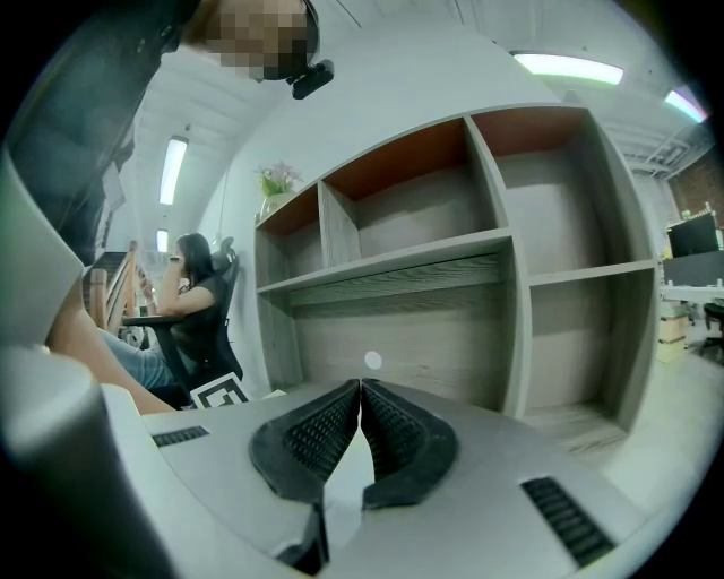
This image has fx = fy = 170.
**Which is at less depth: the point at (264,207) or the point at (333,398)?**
the point at (333,398)

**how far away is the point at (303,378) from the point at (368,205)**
approximately 61.8 centimetres

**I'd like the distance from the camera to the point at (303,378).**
approximately 58.3 centimetres

